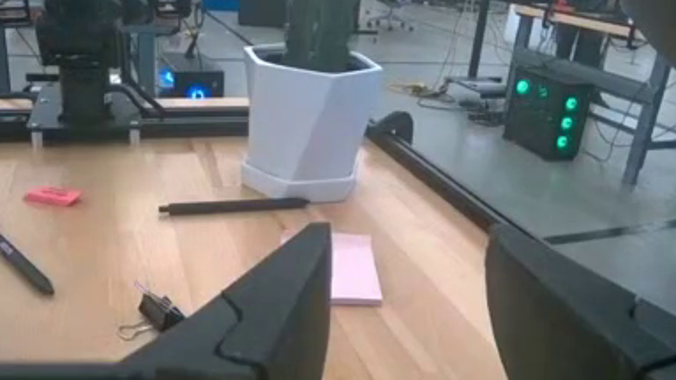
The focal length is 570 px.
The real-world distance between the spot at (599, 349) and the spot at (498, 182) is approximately 314.5 centimeters.
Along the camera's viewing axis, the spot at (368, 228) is 53.4 centimeters out.
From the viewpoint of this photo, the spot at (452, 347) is 38.3 centimeters away.
